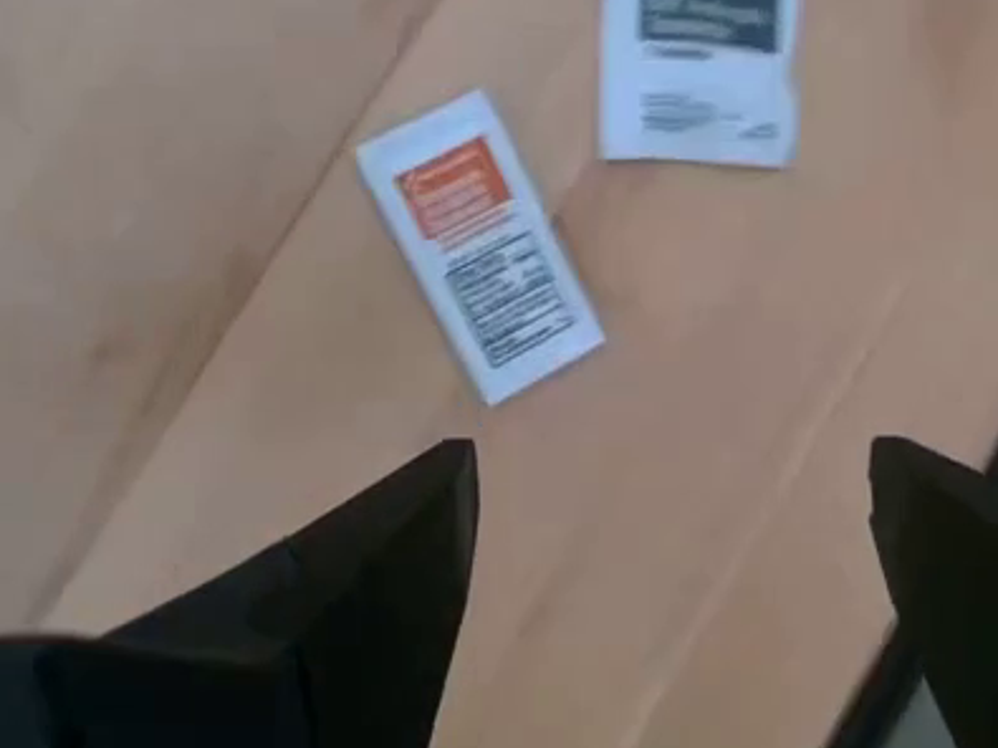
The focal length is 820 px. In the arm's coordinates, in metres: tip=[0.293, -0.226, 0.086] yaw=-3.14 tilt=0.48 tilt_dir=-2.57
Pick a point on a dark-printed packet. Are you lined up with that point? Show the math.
Dark-printed packet: at (701, 64)
Going straight down, the gripper lands at: (500, 390)
Error right in the image ≈ 0.047 m
Error up in the image ≈ 0.075 m
Image right, in the arm's axes = (cos(yaw), sin(yaw)) = (cos(-3.14), sin(-3.14)) = (-1.000, -0.002)
Image up, in the arm's axes = (-sin(yaw), cos(yaw)) = (0.002, -1.000)
Move = error right * image right + error up * image up = 0.047 * (-1.000, -0.002) + 0.075 * (0.002, -1.000) = (-0.047, -0.075) m
Goal = tip + move = (0.293, -0.226) + (-0.047, -0.075) = (0.246, -0.301) m
Distance to move = sqrt((-0.047)^2 + (-0.075)^2) = 0.089 m
Lined up (within 0.02 m)? 0.089 >= 0.02, so no
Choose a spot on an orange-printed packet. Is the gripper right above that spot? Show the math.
Orange-printed packet: at (478, 243)
Going straight down, the gripper lands at: (500, 390)
Error right in the image ≈ -0.005 m
Error up in the image ≈ 0.033 m
Image right, in the arm's axes = (cos(yaw), sin(yaw)) = (cos(-3.14), sin(-3.14)) = (-1.000, -0.002)
Image up, in the arm's axes = (-sin(yaw), cos(yaw)) = (0.002, -1.000)
Move = error right * image right + error up * image up = -0.005 * (-1.000, -0.002) + 0.033 * (0.002, -1.000) = (0.005, -0.033) m
Goal = tip + move = (0.293, -0.226) + (0.005, -0.033) = (0.298, -0.259) m
Distance to move = sqrt(0.005^2 + (-0.033)^2) = 0.033 m
Lined up (within 0.02 m)? 0.033 >= 0.02, so no
